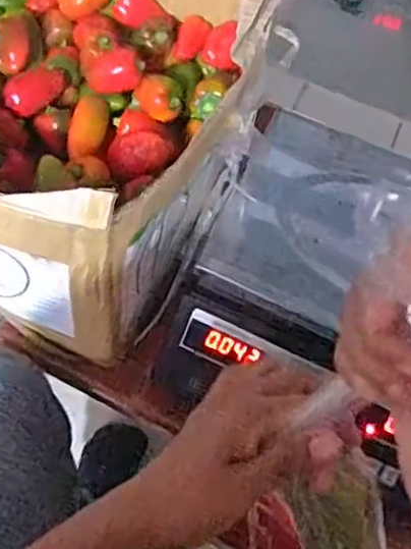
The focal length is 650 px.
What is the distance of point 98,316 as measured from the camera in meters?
0.57

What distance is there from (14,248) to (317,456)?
26.8cm

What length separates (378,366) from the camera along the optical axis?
0.31m

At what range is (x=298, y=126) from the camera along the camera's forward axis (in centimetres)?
69.3

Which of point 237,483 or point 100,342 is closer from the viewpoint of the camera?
point 237,483

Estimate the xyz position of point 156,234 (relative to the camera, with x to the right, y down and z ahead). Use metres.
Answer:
(-0.041, -0.033, 0.538)

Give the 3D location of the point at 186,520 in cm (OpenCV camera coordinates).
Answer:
(-1.2, 13.5, 38.7)

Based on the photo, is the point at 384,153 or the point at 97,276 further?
the point at 384,153

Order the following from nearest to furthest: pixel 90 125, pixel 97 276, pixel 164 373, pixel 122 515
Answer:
pixel 122 515
pixel 97 276
pixel 90 125
pixel 164 373

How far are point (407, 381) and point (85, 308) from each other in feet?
1.05

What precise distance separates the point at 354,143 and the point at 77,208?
0.38m

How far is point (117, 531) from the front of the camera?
380 millimetres

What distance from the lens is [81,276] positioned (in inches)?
19.79

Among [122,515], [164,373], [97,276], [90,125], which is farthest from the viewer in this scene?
[164,373]

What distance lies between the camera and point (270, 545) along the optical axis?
0.45 metres

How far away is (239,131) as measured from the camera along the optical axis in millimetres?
541

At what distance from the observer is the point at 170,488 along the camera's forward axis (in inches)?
15.34

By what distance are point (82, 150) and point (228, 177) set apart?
0.14 m

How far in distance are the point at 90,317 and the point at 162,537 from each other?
22.8 cm

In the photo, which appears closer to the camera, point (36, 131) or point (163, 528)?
point (163, 528)

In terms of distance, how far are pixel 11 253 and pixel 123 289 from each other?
10.1 centimetres

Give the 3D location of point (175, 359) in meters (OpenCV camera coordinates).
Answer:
(-0.030, 0.081, 0.660)

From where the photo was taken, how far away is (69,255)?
478 mm
